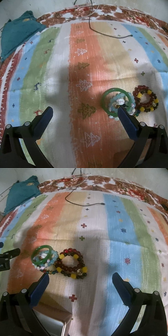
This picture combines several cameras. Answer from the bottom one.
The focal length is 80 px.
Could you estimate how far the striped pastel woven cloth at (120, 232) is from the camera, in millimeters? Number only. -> 246
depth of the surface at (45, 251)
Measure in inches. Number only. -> 9
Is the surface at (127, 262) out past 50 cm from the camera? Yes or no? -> No.
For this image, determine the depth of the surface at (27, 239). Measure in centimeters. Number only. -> 25
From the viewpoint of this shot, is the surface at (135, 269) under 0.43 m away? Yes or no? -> Yes.
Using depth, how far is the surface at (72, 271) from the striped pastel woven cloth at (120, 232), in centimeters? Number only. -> 20
